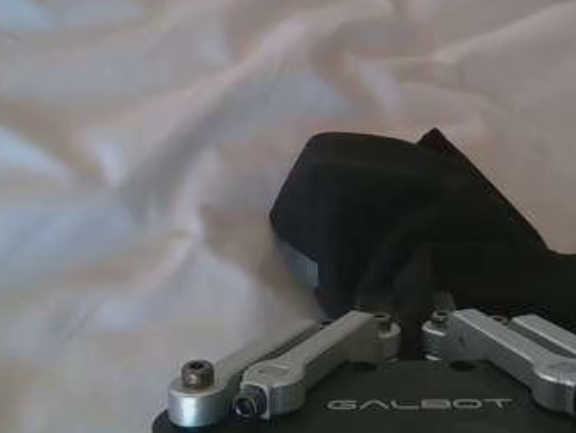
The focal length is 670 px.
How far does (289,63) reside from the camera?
32.9 cm

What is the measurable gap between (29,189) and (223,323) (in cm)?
8.3

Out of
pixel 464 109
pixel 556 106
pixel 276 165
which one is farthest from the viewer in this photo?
pixel 556 106

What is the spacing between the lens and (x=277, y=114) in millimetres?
312

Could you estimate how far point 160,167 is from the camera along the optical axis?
27.1 cm

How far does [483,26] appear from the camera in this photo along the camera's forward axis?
465 millimetres

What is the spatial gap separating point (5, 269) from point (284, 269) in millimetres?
99

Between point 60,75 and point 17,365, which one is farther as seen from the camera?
point 60,75

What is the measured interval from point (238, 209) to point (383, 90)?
0.124 m

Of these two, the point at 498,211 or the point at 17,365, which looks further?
the point at 498,211

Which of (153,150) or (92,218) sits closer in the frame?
(92,218)

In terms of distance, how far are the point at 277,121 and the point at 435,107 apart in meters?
0.107

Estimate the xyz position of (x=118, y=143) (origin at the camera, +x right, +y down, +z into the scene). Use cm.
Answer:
(-6.6, -2.9, 26.9)

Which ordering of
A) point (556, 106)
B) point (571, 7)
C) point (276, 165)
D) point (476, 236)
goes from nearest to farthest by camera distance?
1. point (476, 236)
2. point (276, 165)
3. point (556, 106)
4. point (571, 7)

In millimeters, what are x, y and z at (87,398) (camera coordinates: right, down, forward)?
(-58, 53, 211)

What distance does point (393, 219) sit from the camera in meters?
0.254

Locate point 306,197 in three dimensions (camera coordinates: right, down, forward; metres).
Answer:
(0.008, -0.008, 0.258)

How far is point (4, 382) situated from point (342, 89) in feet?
0.668

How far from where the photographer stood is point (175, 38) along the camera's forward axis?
0.320m

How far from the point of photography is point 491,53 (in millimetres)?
442

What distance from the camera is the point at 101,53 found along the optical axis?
299mm

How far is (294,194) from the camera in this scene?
0.264 metres

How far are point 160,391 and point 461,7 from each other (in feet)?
1.183
